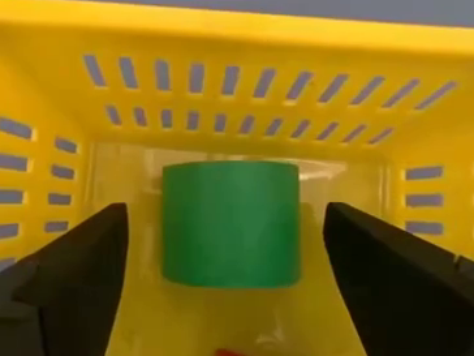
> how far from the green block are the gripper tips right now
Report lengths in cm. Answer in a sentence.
Measured from the fingertips, the green block is 1.3 cm away.
